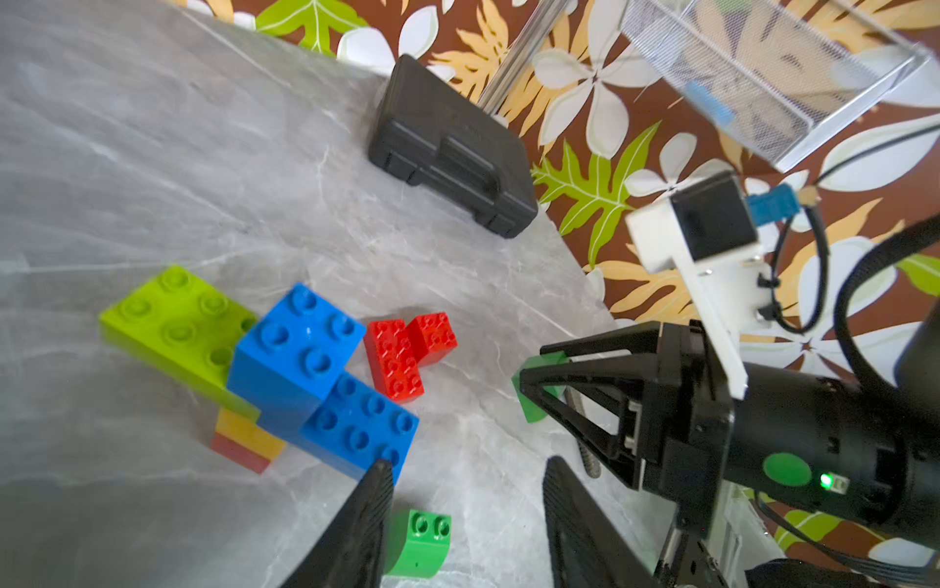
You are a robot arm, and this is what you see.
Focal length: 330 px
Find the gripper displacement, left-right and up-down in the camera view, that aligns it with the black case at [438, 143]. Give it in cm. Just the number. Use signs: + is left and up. 3.3, 5.7
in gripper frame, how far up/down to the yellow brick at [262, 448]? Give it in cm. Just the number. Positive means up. -5.6
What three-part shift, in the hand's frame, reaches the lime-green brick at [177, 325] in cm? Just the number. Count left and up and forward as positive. 11.2, 1.9, 4.6
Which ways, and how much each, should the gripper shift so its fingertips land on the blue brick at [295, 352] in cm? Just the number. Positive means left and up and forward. 5.8, 2.0, 2.9
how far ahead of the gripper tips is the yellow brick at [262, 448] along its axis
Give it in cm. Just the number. 5.5
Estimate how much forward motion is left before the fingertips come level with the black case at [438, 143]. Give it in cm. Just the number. 35.8
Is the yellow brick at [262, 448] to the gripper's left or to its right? left
